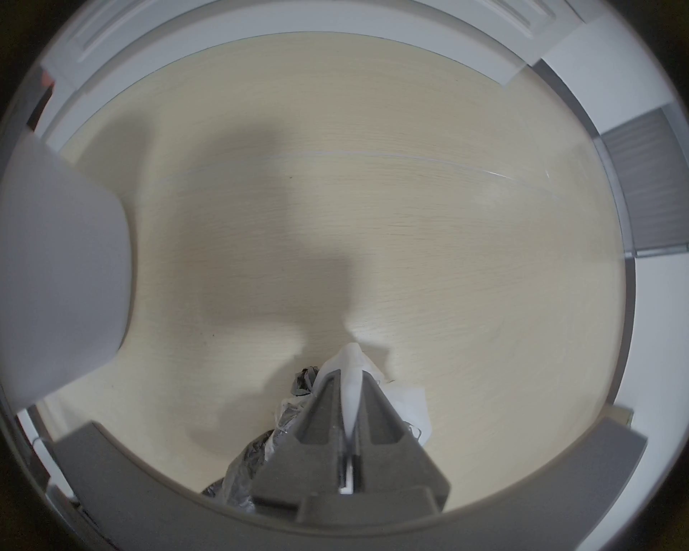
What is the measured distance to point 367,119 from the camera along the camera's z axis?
143 millimetres

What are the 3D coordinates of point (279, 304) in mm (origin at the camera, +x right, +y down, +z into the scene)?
(-45, 19, 124)

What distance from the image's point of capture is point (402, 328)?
5.37 inches

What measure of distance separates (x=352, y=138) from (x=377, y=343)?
0.17 meters

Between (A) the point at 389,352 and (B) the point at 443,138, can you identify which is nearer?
(A) the point at 389,352

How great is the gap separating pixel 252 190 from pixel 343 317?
0.12 m

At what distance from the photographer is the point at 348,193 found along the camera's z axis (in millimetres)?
136

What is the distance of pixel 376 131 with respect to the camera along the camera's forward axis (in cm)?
14.3

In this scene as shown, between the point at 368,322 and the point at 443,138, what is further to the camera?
the point at 443,138

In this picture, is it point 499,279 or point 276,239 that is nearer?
point 276,239

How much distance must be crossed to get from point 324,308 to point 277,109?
184 millimetres

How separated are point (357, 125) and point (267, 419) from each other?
0.26 meters

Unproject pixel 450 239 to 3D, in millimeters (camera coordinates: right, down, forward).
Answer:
(93, -32, 148)

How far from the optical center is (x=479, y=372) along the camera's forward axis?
147 millimetres

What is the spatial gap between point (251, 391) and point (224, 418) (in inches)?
1.59

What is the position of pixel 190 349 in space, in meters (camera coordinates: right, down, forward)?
(-0.119, 0.056, 0.112)

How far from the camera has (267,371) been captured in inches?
4.71

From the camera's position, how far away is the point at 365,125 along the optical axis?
0.467ft

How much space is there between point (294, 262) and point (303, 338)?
0.05 meters

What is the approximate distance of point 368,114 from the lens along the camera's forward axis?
143mm

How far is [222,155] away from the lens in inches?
4.82
